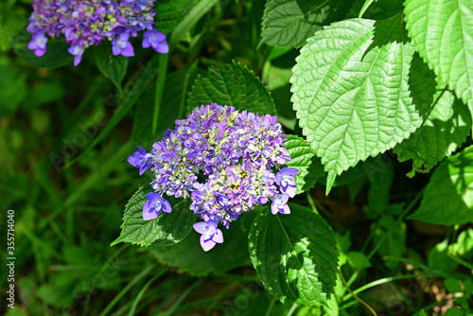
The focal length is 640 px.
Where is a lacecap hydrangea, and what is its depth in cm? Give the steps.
Location: (218, 167)
Endpoints: (141, 173), (289, 158)
Span in the image = √((289 - 141)² + (173 - 158)²) = 149 px
True span ≈ 10.8 cm
Depth = focal length × true span / span in the image = 640 × 10.8 / 149 = 46.4 cm
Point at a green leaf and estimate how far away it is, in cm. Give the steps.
Location: (354, 91)
Endpoints: (327, 191), (369, 21)
Span in the image = √((369 - 327)² + (191 - 21)²) = 175 px
True span ≈ 13.2 cm
Depth = focal length × true span / span in the image = 640 × 13.2 / 175 = 48.3 cm
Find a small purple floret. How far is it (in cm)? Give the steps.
Location: (208, 234)
Endpoints: (202, 221), (214, 245)
Span in the image = √((214 - 202)² + (245 - 221)²) = 27 px
True span ≈ 1.9 cm
Depth = focal length × true span / span in the image = 640 × 1.9 / 27 = 45.0 cm
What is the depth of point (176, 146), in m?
0.475
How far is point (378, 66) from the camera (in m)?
0.483
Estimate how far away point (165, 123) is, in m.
0.624
